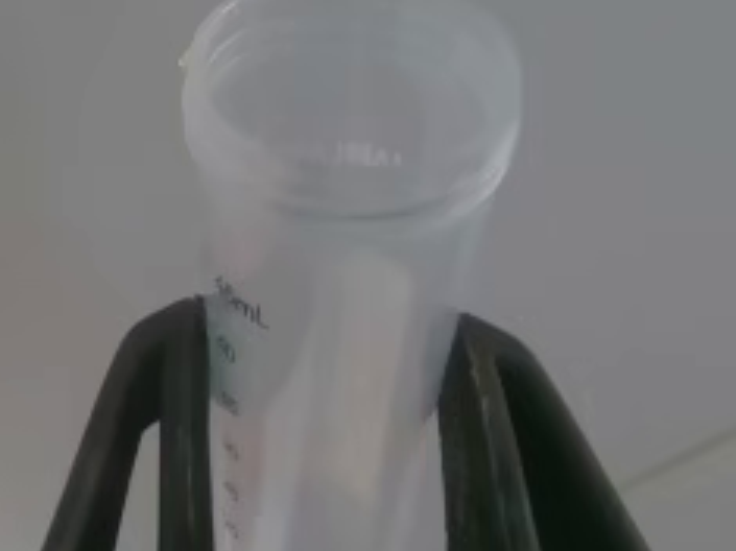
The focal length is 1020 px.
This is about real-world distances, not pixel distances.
Query: Determine the distance from point (64, 148) to point (48, 158).
Result: around 0.005 metres
Query: How far back from the lens is point (57, 161)?
Result: around 0.278 metres
Query: closest to cam between point (48, 158) and point (173, 358)?
Result: point (173, 358)
Query: Please tell me whether point (64, 148) or point (580, 283) is farther from the camera.
Result: point (580, 283)
Query: For point (712, 446) and point (552, 76), how much farther from the camera is the first?
Result: around 0.083 metres
Query: how far away is point (552, 76) from point (57, 161)
Result: around 0.141 metres
